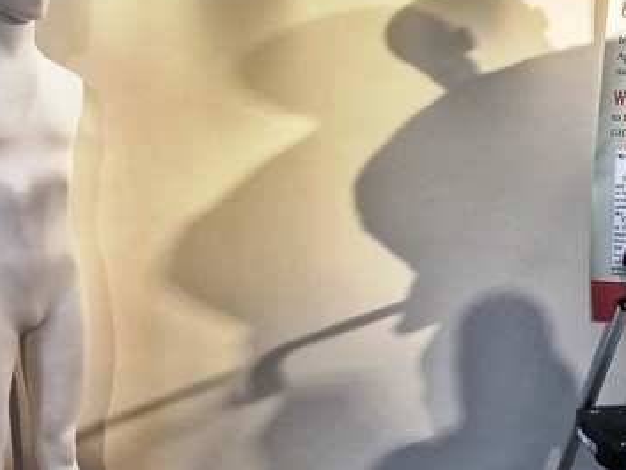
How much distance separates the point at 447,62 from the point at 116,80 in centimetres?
77

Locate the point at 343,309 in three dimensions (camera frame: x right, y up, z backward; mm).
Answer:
(74, -183, -2244)

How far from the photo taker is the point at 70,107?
187cm

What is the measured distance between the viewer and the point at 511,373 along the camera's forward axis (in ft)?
7.44

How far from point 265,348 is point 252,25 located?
0.76m

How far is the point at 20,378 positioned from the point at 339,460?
0.81m

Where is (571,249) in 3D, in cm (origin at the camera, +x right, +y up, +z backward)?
(64, -3, -223)

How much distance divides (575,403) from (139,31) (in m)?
1.39

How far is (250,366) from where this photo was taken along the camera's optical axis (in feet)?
7.40

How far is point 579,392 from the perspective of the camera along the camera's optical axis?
2.27 metres

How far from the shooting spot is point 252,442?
7.45 ft

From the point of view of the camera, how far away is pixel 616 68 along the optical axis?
7.14 ft

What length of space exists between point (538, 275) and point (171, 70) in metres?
1.00

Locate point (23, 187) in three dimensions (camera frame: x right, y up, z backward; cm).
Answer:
(-55, 9, -179)

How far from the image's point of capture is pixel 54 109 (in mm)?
1824

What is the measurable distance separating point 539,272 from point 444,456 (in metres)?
0.53

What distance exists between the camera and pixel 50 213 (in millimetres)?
1836

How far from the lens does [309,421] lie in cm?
227
